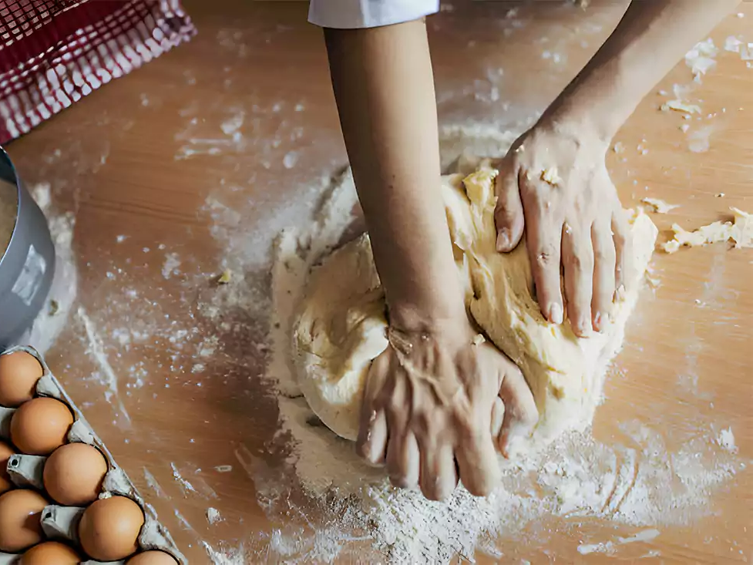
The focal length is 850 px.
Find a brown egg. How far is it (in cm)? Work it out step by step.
Position in the image: (110, 529)
Opposite edges: (89, 554), (134, 502)
Size in the image = √((134 − 89)² + (554 − 502)²) = 69 px
Actual size ≈ 4.6 cm
Distance from the camera = focal length × actual size / size in the image = 850 × 4.6 / 69 = 56.7 cm
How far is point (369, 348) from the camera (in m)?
0.568
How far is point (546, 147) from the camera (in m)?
0.592
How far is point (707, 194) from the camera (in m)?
0.650
